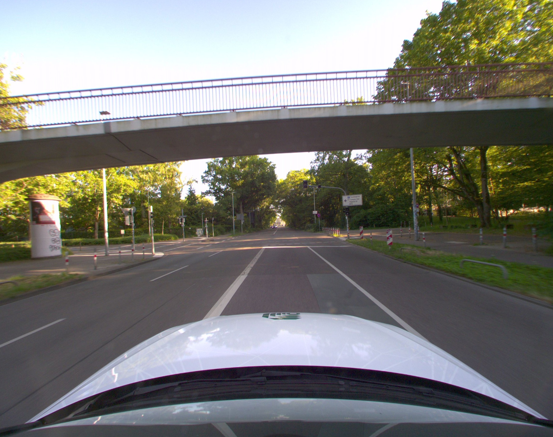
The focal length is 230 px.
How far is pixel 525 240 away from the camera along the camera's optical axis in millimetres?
12397

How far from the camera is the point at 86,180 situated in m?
35.7

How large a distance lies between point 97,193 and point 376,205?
49174 millimetres

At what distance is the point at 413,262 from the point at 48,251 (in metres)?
20.7

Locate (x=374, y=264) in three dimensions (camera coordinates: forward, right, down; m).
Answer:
(8.58, 3.67, 1.71)

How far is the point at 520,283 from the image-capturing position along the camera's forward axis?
5.23 m

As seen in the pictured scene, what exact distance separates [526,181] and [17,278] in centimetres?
3107

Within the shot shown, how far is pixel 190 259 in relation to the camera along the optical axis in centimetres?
1269

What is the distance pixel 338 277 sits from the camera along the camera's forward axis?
6492mm

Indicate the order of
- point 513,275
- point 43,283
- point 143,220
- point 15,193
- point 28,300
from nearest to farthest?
point 513,275
point 28,300
point 43,283
point 15,193
point 143,220

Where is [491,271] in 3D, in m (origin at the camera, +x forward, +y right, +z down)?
(6.23, 5.88, 1.43)

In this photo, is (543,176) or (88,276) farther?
(543,176)

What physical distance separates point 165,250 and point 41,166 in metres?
11.6

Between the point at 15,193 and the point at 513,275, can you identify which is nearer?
the point at 513,275

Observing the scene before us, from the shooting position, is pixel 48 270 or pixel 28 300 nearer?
pixel 28 300

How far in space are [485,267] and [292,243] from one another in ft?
43.9

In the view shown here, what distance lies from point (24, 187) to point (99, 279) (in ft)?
46.4

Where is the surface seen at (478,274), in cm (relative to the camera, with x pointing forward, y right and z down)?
(592, 526, 144)

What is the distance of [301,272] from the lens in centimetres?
733

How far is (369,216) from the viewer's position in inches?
1535

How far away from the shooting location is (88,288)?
7073 millimetres

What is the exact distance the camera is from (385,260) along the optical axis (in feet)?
31.1

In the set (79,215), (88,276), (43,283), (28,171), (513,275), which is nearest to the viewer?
(513,275)
